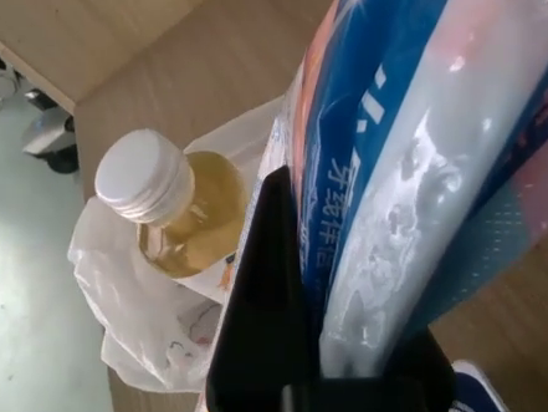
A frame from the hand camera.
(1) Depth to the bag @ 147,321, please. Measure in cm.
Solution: 26.7cm
